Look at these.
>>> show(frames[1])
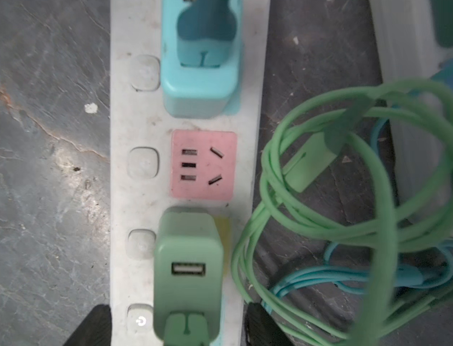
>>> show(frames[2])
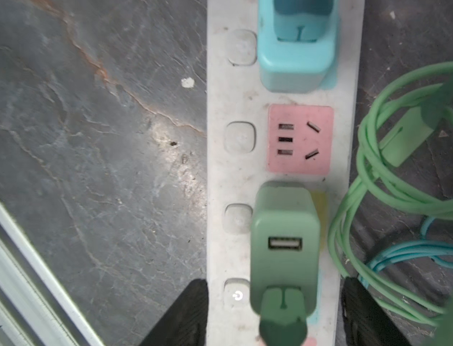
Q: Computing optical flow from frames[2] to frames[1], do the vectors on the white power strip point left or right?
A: Left
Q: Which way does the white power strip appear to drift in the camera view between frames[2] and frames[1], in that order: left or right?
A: Left
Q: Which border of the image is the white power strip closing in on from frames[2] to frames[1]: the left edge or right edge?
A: Left edge
